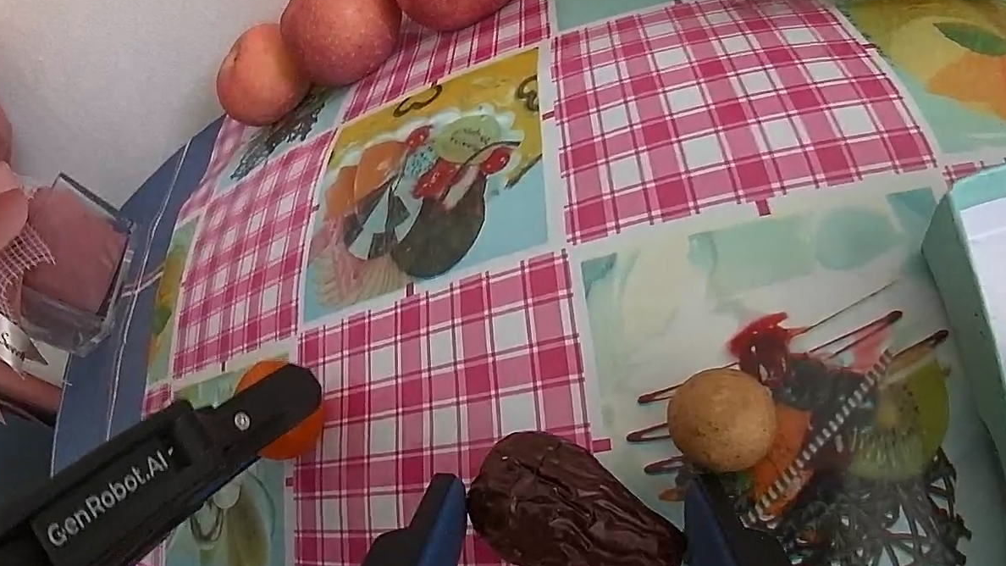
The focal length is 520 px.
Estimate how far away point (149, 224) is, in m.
0.336
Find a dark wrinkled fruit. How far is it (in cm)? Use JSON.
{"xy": [547, 506], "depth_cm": 11.5}
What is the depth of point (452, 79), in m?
0.219
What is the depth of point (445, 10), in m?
0.217
